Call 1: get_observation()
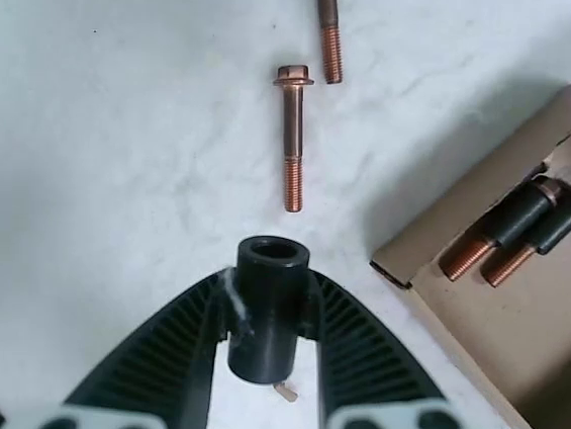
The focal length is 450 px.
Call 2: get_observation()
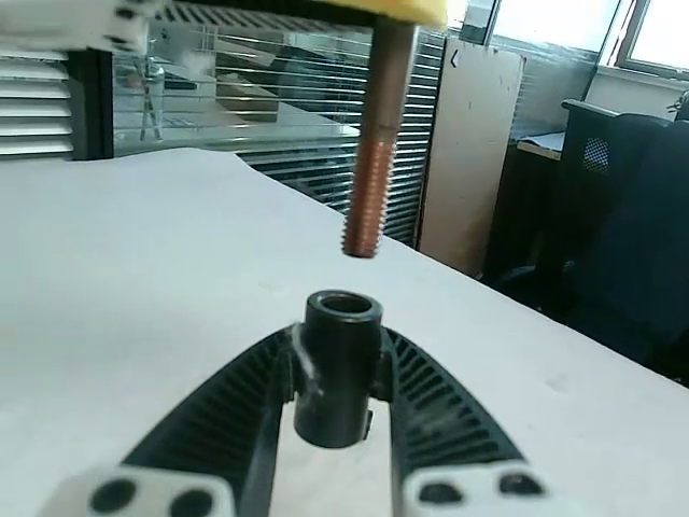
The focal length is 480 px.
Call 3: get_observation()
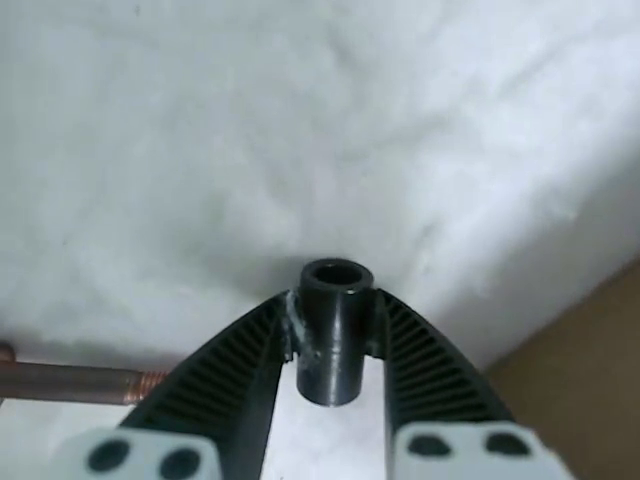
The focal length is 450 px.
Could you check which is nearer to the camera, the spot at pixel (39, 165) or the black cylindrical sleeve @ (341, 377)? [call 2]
I'd say the black cylindrical sleeve @ (341, 377).

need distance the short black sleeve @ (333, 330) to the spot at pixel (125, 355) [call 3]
roughly 74 millimeters

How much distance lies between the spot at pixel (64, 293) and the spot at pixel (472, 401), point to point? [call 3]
About 121 millimeters.

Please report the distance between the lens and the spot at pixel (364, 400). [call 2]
About 129 millimeters.

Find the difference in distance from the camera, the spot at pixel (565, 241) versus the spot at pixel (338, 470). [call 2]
372 millimeters.

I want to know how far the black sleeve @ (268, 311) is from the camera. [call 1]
The camera is 124 millimeters from the black sleeve @ (268, 311).

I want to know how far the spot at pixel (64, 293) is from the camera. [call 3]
It's 139 millimeters away.

